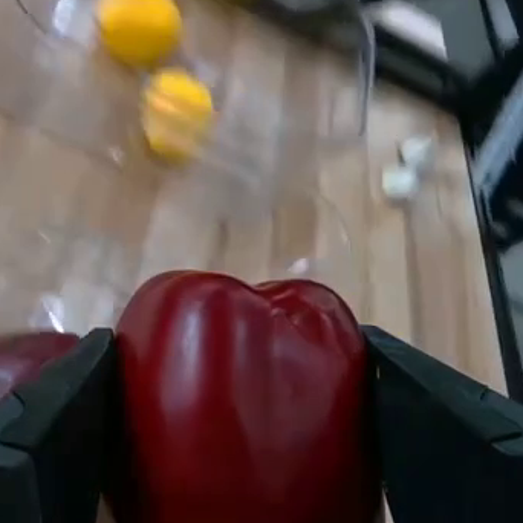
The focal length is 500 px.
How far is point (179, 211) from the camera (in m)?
0.35
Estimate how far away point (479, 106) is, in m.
0.55
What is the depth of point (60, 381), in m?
0.08
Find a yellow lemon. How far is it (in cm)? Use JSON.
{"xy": [141, 22], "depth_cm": 36.2}
